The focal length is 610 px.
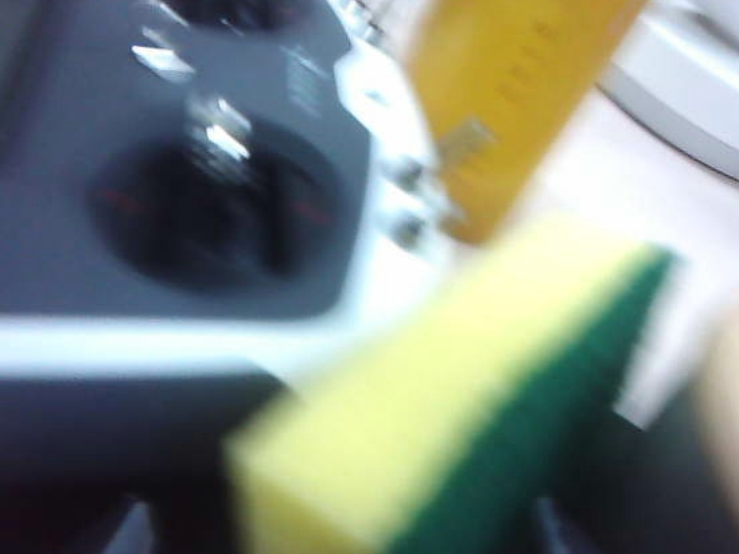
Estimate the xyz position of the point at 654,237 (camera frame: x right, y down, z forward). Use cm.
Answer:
(13.9, -1.9, 29.1)

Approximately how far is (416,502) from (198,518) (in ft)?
0.23

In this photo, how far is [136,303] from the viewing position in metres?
0.11

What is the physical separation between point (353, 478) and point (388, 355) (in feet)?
0.07

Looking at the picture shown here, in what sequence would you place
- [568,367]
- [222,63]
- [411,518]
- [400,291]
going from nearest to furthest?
[411,518], [568,367], [400,291], [222,63]

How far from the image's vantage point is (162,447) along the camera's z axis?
11.6 cm

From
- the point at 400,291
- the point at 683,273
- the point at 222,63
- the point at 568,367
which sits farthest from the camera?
the point at 683,273

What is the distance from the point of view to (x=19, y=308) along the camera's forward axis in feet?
0.34

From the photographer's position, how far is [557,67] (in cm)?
18.9

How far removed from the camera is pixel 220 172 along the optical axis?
133 mm

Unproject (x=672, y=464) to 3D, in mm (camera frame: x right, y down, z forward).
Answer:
(52, 32, 103)

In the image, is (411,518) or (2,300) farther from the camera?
(2,300)

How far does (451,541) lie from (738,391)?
2.08 inches

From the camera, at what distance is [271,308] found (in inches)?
4.50

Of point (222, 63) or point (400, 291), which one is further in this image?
point (222, 63)

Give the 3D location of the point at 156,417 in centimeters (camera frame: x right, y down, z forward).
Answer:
(-3.8, 2.5, 11.2)

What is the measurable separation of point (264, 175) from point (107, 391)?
0.180 feet

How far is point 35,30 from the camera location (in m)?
0.15

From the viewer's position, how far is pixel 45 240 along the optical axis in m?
0.11

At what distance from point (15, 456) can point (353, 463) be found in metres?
0.07

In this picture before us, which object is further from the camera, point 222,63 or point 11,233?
point 222,63

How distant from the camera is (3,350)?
101mm
